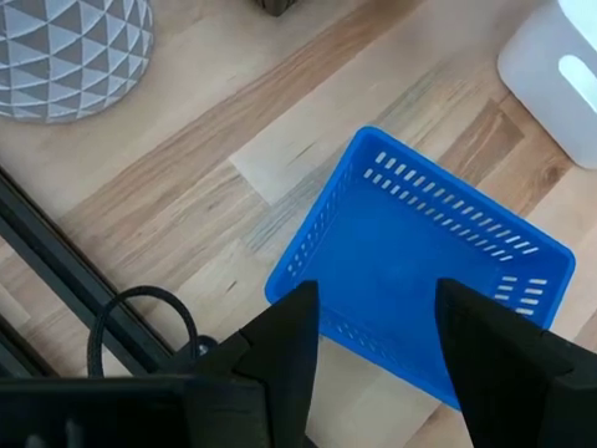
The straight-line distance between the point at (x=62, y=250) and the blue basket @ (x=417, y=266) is 21.9 cm.
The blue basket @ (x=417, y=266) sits 27.4 cm from the camera.
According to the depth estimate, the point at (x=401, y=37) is 30.0 cm from the camera.
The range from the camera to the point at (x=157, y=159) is 27.2 cm.
